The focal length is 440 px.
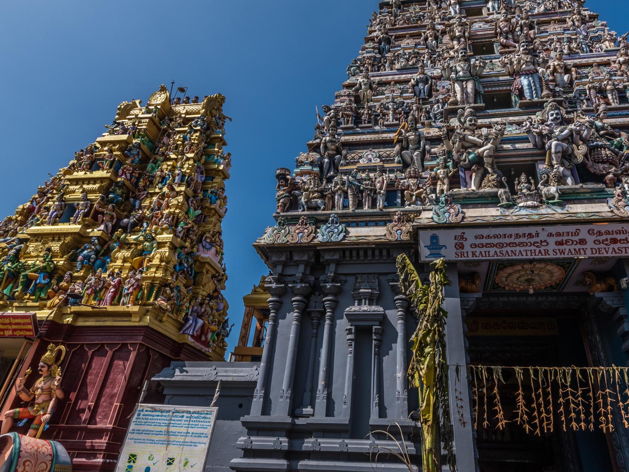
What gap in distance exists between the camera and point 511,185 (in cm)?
1197

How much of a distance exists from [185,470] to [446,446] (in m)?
6.03

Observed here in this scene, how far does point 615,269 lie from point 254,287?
13.2 metres

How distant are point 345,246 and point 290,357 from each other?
2708 millimetres

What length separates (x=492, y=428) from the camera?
44.3ft

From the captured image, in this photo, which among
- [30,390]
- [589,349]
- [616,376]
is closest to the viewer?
[616,376]

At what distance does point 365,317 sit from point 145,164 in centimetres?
1372

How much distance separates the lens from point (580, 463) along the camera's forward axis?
33.8 ft

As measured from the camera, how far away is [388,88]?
51.8 feet

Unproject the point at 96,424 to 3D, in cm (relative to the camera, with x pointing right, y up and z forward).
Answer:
(-526, -459, 1183)

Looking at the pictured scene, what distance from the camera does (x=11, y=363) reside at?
15.5 m

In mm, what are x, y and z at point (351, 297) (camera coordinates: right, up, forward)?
(873, -1386, 10044)

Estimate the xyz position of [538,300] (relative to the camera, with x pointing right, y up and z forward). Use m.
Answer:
(5.33, -1.54, 9.98)

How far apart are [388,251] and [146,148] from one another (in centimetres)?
1344

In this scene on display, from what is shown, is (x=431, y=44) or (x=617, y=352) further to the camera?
(x=431, y=44)

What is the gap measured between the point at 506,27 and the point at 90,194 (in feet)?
56.2

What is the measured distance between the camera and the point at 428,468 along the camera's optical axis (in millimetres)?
4862

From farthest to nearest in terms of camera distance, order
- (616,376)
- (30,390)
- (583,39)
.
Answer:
(583,39), (30,390), (616,376)

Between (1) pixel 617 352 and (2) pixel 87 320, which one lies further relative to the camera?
(2) pixel 87 320

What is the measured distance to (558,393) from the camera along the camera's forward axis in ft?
37.7

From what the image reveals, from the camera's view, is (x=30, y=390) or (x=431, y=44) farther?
(x=431, y=44)

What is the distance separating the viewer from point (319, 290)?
10.3 m

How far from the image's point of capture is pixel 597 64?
14.2 m
